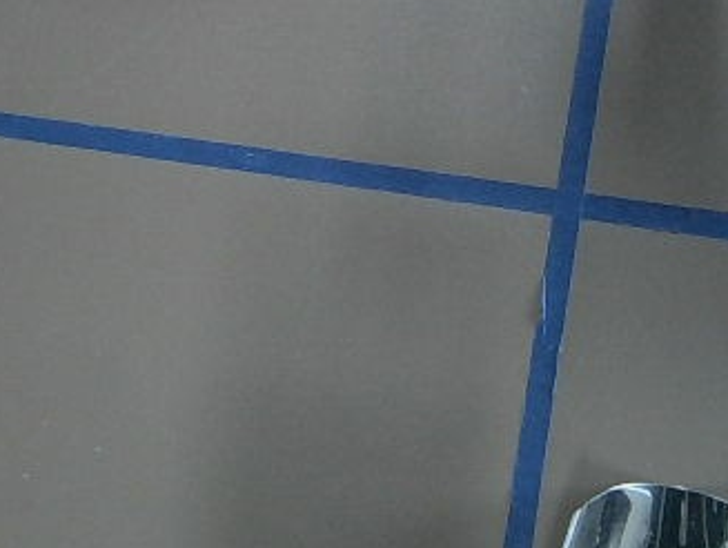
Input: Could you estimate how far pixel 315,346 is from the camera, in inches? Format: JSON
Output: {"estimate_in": 15.2}
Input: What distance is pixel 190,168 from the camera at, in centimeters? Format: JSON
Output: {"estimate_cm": 40.2}
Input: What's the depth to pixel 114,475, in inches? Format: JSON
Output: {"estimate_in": 15.3}
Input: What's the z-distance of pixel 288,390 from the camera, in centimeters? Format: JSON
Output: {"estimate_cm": 38.5}
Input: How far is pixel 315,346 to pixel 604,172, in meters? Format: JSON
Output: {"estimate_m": 0.126}
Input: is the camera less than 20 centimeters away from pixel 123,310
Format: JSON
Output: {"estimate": false}
